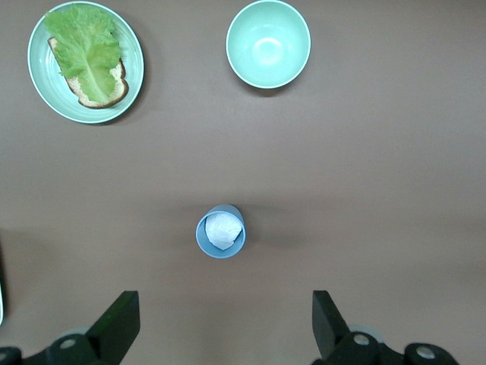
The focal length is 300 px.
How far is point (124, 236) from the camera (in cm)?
57.8
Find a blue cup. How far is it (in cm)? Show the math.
Position in the image: (205, 243)
Edge pixels: (196, 231), (244, 231)
Span in pixels = 244 - 196 = 48 px
Actual span: about 8.5 cm
Distance from the camera = focal length * actual span / span in pixels = 300 * 8.5 / 48 = 53.1 cm
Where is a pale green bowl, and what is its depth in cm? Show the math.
Position in the image: (269, 36)
Edge pixels: (226, 44), (310, 44)
Span in pixels = 310 - 226 = 84 px
Actual span: about 13.6 cm
Distance from the camera = focal length * actual span / span in pixels = 300 * 13.6 / 84 = 48.6 cm
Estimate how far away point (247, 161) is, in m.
0.55
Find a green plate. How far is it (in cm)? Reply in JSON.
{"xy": [51, 85], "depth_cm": 51.8}
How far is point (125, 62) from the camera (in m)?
0.51
